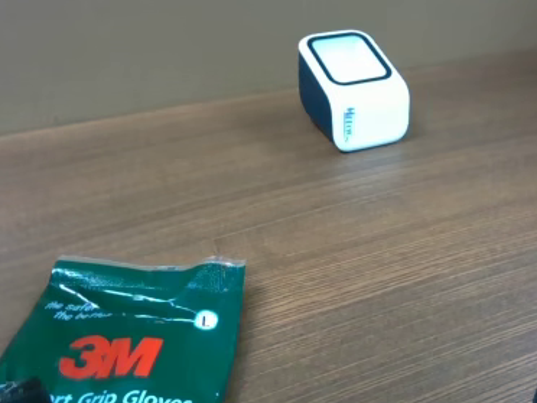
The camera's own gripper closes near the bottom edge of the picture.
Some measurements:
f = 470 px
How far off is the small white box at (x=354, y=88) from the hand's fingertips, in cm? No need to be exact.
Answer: Approximately 41 cm.
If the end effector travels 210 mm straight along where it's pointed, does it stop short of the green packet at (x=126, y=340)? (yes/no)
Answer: No.
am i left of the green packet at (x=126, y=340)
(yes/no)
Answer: No.
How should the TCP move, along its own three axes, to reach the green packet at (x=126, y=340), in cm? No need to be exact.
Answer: 10 cm to the left, 11 cm down, 15 cm forward.
